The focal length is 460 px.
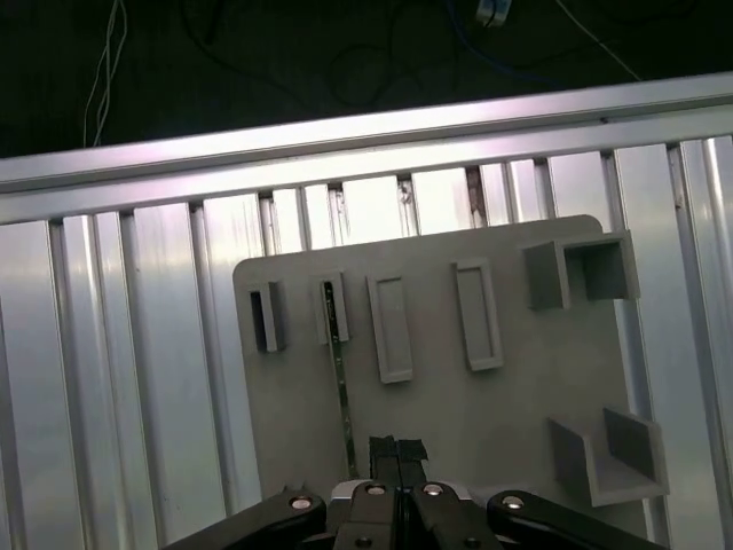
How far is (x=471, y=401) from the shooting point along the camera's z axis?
0.248m

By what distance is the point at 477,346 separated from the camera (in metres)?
0.240

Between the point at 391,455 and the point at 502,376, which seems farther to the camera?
the point at 502,376

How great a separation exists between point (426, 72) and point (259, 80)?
410 millimetres

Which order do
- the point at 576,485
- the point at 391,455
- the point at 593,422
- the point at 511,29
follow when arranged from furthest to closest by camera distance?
the point at 511,29
the point at 593,422
the point at 576,485
the point at 391,455

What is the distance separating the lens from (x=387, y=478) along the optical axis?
12.8cm

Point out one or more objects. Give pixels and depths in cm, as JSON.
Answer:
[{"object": "holder plate", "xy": [458, 424], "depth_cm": 24.7}, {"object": "slot block", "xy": [321, 312], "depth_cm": 22.9}]

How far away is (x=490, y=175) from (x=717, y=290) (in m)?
0.148

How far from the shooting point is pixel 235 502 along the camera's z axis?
0.252 metres

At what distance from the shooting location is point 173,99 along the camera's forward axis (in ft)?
3.608

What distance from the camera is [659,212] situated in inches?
10.32

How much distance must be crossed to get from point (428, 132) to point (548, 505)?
0.209 metres

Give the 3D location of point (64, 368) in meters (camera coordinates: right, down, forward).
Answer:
(-0.168, 0.049, 0.252)

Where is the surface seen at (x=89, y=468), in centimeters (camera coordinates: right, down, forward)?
(-15.3, 10.4, 25.0)

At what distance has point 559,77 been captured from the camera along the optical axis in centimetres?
112.1

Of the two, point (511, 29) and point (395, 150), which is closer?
point (395, 150)

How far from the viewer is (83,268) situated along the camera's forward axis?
25.4 centimetres

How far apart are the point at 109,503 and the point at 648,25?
1.451 meters
